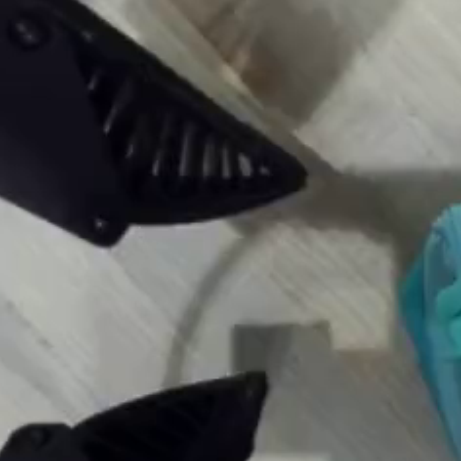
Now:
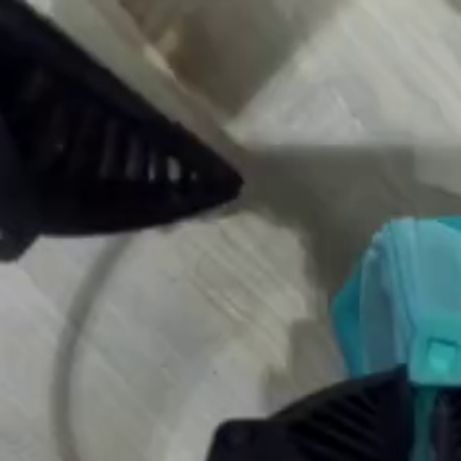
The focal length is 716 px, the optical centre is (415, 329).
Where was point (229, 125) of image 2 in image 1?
[298, 131]
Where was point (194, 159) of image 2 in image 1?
[262, 154]
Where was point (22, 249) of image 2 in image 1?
[118, 235]
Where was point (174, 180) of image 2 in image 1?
[246, 174]
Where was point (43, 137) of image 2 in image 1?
[131, 139]
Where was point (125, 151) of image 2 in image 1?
[202, 149]
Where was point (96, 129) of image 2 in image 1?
[175, 130]
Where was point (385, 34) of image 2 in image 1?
[437, 34]
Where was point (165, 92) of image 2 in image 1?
[240, 106]
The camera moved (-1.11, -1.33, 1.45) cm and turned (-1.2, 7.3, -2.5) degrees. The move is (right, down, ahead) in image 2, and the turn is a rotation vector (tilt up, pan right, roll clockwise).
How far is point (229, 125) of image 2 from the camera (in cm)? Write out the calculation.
In image 1: (298, 131)
Lens distortion: small
Corrected for the turn = (298, 131) rotated by (1.2, -7.3, 2.5) degrees = (210, 102)
Disparity in y = 102 - 125 = -23 px
Pixels from centre = 102 - 329 = -227 px
Depth = (focal length × move down - pixels from centre × move ahead) / disparity = (716 × (-1.33) - (-227) × 1.45) / (-23) = (-952.28 - (-329.15)) / (-23) = -623.13 / (-23) = 27.1 cm
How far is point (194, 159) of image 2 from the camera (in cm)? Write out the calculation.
In image 1: (262, 154)
Lens distortion: small
Corrected for the turn = (262, 154) rotated by (1.2, -7.3, 2.5) degrees = (171, 123)
Disparity in y = 123 - 159 = -36 px
Pixels from centre = 123 - 329 = -206 px
Depth = (focal length × move down - pixels from centre × move ahead) / disparity = (716 × (-1.33) - (-206) × 1.45) / (-36) = (-952.28 - (-298.7)) / (-36) = -653.58 / (-36) = 18.2 cm
